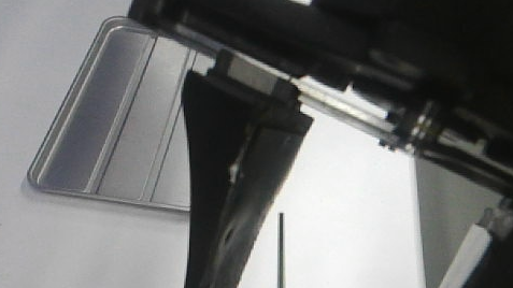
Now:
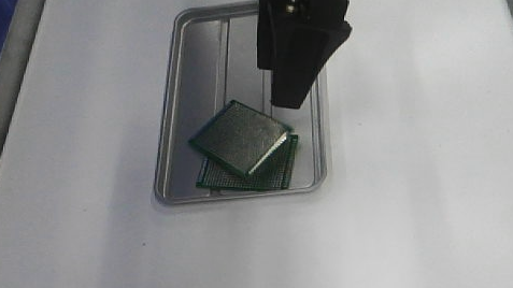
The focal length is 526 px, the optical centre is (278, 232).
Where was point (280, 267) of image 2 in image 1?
[136, 277]
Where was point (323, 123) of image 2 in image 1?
hidden
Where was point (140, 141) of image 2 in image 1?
[30, 123]
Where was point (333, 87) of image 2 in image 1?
hidden
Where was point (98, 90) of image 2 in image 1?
[3, 65]
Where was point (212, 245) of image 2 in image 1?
[73, 242]
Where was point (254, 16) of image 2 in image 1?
[181, 41]
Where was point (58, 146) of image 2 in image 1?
out of view
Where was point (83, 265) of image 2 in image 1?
out of view
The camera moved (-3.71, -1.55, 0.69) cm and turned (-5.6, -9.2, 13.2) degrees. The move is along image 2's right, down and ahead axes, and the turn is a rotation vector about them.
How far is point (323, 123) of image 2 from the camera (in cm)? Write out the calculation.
Match in image 1: hidden, so can't triangulate
Estimated depth ≈ 46.0 cm
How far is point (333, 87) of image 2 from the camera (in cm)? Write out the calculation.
Match in image 1: hidden, so can't triangulate
Estimated depth ≈ 48.0 cm
